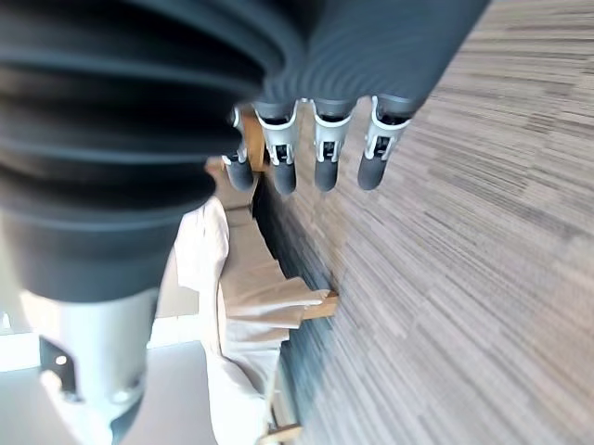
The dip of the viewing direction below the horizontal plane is 26°.
